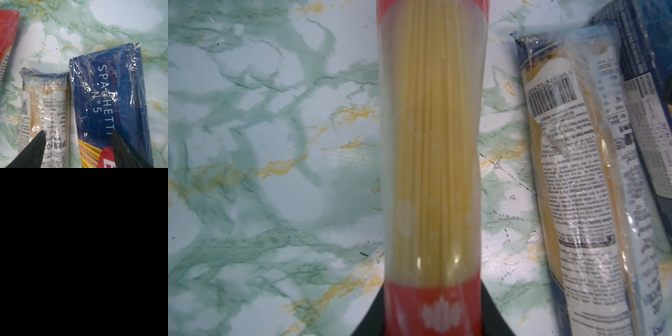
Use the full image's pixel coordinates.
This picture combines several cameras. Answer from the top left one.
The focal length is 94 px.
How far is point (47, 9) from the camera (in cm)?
14.5
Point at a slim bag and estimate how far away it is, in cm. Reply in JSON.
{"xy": [44, 108], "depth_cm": 12.1}
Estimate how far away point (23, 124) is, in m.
0.13
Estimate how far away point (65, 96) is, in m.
0.12
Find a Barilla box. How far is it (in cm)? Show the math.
Position in the image: (110, 87)
Edges: (75, 113), (146, 103)
Size in the image = sqrt((146 - 75)^2 + (113 - 103)^2) = 72 px
Real size: about 7.1 cm
Depth = focal length * real size / size in the image = 94 * 7.1 / 72 = 9.3 cm
